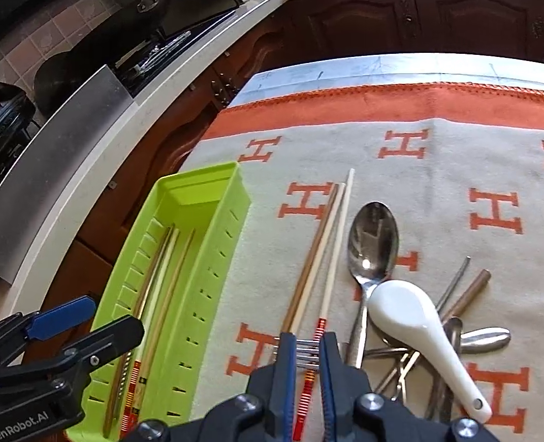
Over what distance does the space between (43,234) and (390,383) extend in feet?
1.374

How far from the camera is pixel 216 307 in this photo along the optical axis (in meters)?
0.261

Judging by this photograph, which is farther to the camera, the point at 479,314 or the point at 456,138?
the point at 456,138

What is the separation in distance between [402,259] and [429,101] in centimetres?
21.3

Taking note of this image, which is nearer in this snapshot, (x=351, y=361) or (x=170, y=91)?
(x=351, y=361)

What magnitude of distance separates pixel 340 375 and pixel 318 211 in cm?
20.3

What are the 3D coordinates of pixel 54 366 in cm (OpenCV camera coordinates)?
(-10.2, 6.1, 10.5)

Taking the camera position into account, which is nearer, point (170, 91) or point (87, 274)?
point (87, 274)

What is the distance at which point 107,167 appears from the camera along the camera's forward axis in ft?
1.283

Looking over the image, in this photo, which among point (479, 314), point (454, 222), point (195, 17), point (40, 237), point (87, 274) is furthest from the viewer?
point (195, 17)

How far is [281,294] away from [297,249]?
0.141 feet

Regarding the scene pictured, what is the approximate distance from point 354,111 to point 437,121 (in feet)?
0.342

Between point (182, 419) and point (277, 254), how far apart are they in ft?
0.534

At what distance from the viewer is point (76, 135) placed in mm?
393

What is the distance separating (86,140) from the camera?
1.342 ft

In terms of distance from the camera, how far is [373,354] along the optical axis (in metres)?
0.181

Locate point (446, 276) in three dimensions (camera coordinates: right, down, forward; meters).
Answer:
(0.125, 0.038, 0.195)

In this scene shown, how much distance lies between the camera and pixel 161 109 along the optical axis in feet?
1.510

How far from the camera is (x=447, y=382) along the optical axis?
14.5cm

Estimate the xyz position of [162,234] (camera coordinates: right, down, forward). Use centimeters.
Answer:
(-12.7, 1.3, 34.6)

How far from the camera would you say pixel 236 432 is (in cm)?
6.4

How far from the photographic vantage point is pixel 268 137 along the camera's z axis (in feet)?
1.279

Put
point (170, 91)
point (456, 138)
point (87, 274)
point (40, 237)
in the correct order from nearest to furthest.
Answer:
point (456, 138), point (40, 237), point (87, 274), point (170, 91)
